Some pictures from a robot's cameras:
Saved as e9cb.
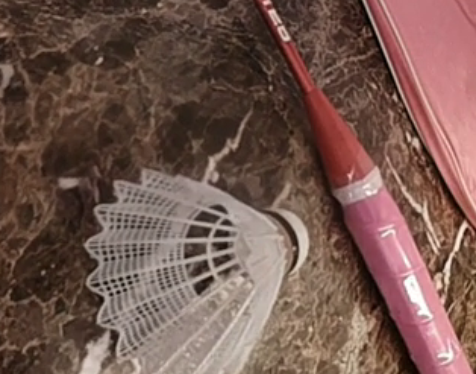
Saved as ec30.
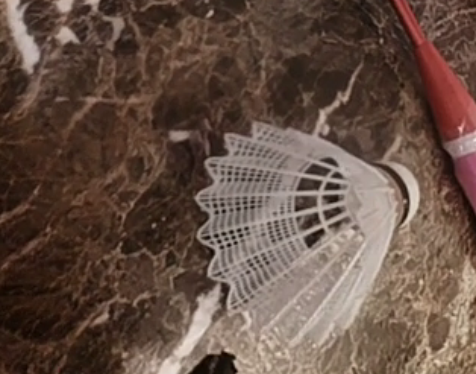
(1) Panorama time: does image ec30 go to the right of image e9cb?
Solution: no
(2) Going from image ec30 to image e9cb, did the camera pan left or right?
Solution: right
